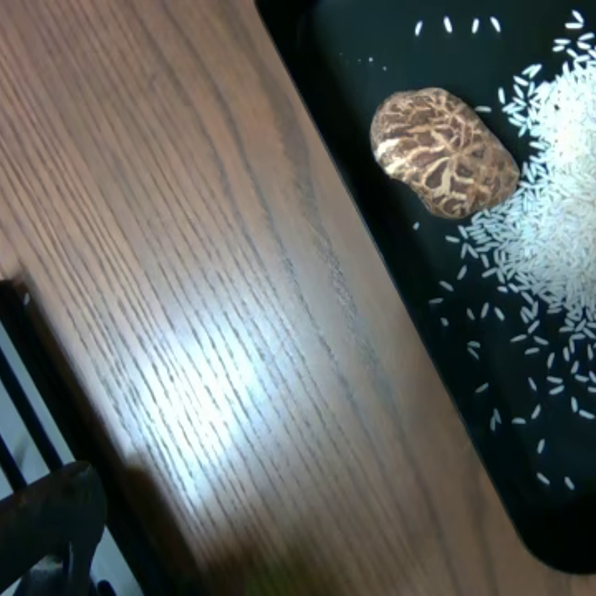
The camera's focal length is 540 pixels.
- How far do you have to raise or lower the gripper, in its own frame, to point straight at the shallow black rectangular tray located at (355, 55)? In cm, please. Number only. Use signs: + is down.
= -6.4
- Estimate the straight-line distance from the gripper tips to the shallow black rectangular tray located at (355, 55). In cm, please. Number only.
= 20.0
